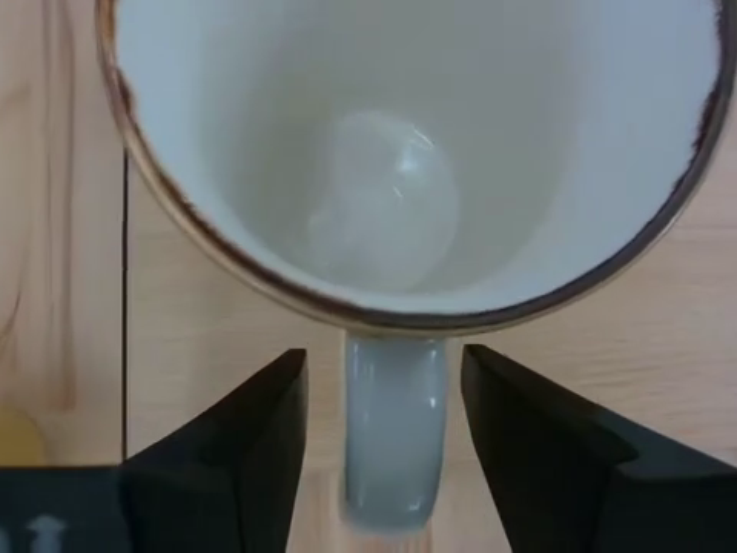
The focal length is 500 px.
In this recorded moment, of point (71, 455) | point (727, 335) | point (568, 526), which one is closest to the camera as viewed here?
point (568, 526)

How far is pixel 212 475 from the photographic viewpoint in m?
0.055

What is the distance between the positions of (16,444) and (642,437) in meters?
0.235

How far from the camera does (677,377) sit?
0.767 ft

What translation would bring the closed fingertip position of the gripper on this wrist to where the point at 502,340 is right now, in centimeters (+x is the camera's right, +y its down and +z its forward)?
(5.6, 0.8, 11.5)

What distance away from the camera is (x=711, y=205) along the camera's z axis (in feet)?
0.822

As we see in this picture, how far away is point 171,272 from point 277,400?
0.160m

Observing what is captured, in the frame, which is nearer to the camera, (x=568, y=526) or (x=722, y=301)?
(x=568, y=526)

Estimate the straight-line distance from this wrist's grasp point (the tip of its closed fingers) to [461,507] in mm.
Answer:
140

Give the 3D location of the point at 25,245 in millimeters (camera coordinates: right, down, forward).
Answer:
(-155, -14, 213)

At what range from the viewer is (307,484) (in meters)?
0.212

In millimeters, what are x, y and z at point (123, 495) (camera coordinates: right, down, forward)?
(-18, 16, 34)

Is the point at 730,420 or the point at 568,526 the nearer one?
the point at 568,526

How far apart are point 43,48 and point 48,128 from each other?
40 millimetres

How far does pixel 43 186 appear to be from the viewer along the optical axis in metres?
0.217

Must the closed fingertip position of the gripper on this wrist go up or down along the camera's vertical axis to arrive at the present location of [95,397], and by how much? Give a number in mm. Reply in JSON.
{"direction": "down", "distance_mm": 32}

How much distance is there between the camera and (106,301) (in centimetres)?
21.3

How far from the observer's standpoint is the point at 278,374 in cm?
8.9

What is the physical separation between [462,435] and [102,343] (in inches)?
6.44

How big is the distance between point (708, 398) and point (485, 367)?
19.7 cm

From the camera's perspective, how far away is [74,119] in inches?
8.76

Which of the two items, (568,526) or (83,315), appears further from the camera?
(83,315)

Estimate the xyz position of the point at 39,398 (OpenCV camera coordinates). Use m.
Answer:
(-0.143, 0.053, 0.205)

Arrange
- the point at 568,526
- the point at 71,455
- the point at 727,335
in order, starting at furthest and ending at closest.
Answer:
the point at 727,335 > the point at 71,455 > the point at 568,526

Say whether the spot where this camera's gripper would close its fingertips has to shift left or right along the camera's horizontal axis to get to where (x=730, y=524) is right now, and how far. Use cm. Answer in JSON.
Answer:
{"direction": "right", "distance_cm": 2.7}

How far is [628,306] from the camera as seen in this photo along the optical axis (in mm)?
238

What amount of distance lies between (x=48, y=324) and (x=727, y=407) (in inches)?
12.11
